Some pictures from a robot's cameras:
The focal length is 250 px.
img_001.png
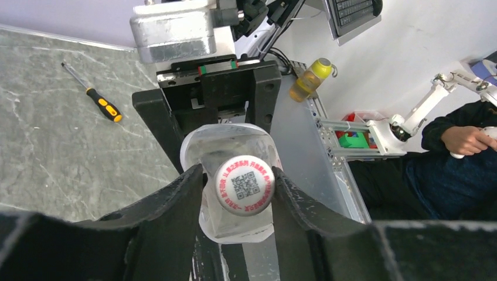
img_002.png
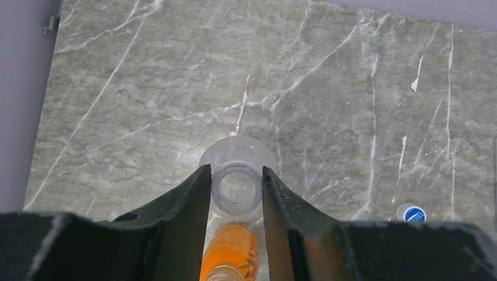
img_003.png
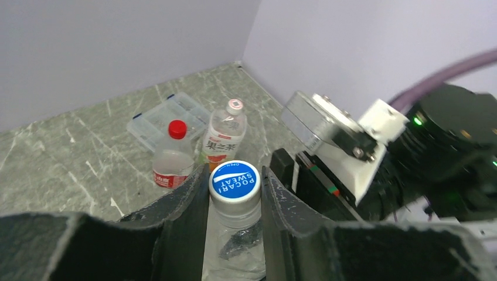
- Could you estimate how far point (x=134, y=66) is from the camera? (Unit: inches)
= 27.1
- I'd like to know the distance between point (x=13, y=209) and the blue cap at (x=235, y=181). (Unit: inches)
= 23.2
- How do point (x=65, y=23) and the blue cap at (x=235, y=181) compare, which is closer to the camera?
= blue cap at (x=235, y=181)
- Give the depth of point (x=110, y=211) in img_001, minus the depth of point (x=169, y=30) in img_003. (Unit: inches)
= -7.2
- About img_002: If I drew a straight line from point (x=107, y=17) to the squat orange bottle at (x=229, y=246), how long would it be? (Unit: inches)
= 13.7
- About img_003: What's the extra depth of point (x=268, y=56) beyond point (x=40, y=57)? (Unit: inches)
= 15.9
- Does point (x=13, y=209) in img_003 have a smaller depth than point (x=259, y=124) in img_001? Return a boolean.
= false
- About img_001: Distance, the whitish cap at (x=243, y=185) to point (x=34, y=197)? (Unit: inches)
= 20.3
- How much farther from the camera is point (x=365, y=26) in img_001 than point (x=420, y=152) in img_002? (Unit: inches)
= 18.8
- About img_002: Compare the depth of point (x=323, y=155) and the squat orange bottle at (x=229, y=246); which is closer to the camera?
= squat orange bottle at (x=229, y=246)
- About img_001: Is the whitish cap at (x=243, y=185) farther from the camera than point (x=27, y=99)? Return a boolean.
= false
